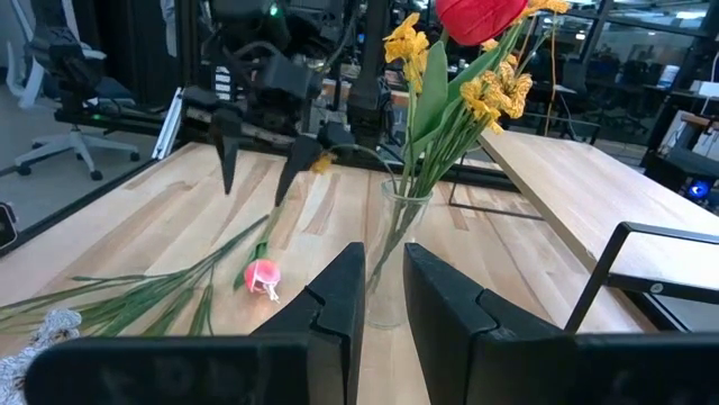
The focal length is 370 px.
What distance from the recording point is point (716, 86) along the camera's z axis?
10.457ft

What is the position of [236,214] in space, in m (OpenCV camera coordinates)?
(-0.175, 0.022, 0.528)

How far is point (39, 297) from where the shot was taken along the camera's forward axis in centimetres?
33.9

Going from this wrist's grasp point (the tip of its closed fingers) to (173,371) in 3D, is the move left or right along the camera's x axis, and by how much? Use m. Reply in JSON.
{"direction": "left", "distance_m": 0.028}

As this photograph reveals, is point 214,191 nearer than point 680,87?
Yes

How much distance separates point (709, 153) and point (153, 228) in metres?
4.035

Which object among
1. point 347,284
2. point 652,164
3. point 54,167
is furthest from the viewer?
point 652,164

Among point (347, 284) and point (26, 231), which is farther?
point (26, 231)

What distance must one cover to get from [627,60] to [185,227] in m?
4.809

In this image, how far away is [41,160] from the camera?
2.664 m

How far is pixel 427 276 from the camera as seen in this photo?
81 millimetres

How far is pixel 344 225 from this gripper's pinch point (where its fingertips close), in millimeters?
434

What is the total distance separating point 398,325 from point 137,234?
33.5 centimetres

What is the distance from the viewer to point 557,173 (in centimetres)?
42.6

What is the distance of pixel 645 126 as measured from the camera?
3704mm

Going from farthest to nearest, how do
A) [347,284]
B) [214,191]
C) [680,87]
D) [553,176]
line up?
[680,87] > [214,191] > [553,176] > [347,284]

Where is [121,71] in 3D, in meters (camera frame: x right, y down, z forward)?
(-1.830, -0.988, 2.811)

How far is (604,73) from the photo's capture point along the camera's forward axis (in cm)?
396.1

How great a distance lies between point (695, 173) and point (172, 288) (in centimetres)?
359.8

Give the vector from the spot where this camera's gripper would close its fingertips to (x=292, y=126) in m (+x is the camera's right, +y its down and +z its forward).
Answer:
(-0.077, -0.093, 0.267)

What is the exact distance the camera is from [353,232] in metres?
0.528

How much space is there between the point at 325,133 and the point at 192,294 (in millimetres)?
214

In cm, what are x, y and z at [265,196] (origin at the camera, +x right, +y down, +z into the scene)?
(-14.8, -0.4, 59.0)

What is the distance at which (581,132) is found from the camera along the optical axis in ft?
13.038

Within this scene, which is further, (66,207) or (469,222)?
(469,222)

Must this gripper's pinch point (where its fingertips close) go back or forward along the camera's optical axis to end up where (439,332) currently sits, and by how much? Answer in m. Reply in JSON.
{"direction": "back", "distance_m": 0.036}

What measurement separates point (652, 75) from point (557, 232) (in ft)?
15.225
